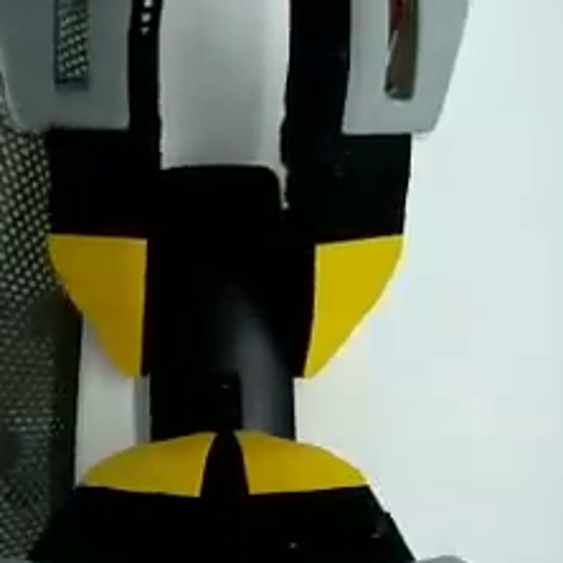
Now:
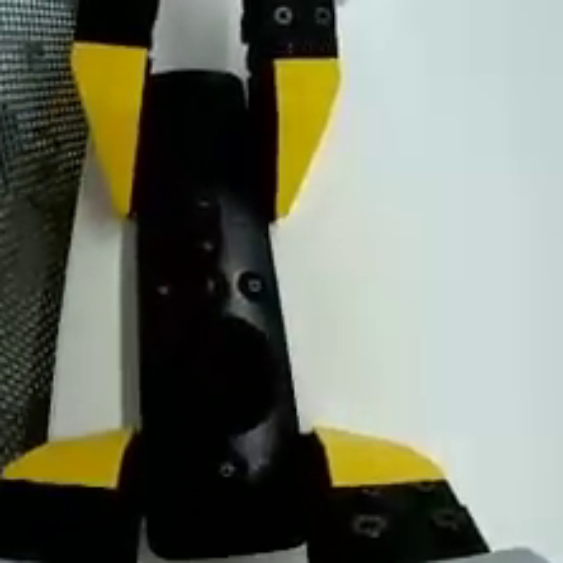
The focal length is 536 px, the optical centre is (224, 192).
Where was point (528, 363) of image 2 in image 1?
[521, 508]
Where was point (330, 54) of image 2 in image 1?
[394, 229]
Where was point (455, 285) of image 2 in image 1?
[473, 429]
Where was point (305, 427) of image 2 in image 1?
out of view
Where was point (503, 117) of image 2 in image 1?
out of view
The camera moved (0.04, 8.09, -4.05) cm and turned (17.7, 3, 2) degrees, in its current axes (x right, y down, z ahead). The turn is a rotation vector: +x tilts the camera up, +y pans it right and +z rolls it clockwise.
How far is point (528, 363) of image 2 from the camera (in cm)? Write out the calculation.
Same point in image 1: (521, 508)
Lens distortion: too large to triangulate
Estimated depth ~ 13.9 cm
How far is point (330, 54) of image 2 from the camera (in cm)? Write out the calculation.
Same point in image 1: (394, 229)
Lens distortion: too large to triangulate
Estimated depth ~ 14.9 cm
